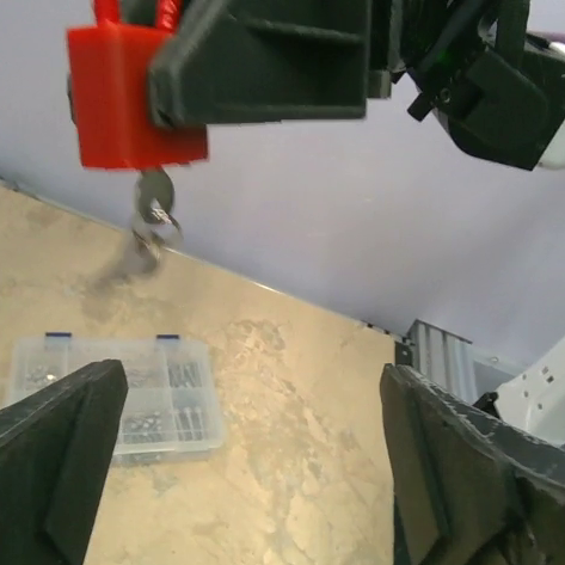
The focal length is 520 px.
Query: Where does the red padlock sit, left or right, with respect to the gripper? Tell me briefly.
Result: From what I can see, left.
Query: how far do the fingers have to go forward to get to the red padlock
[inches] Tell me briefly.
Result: About 1.1in.
